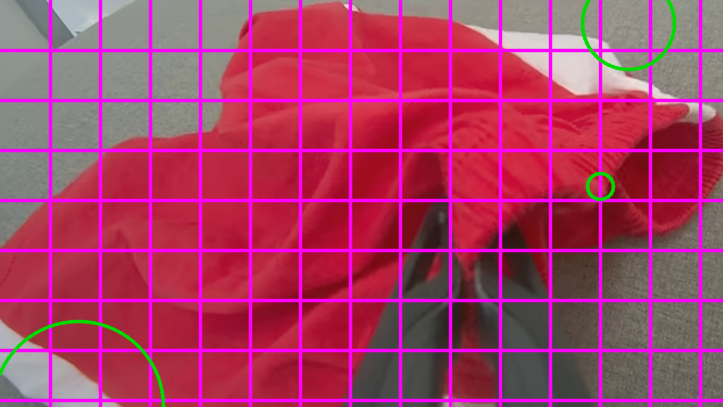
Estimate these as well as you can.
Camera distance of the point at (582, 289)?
18.0 centimeters
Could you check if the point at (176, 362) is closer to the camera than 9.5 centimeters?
no
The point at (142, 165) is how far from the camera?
23.6 centimeters
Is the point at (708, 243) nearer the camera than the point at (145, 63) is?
yes
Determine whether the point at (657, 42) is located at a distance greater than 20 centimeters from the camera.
yes
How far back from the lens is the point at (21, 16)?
107.2 centimeters
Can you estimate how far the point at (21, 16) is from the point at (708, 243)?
121.3 centimeters
